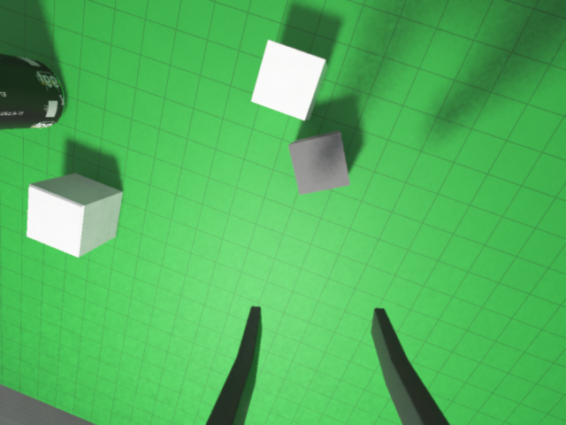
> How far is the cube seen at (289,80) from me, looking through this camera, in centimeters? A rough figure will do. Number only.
19
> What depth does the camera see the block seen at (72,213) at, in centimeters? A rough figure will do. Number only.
23
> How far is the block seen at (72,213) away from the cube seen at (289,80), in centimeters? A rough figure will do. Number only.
19
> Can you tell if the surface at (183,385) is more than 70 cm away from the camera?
no
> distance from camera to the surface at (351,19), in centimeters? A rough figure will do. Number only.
20
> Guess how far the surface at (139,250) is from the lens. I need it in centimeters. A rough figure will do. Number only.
29
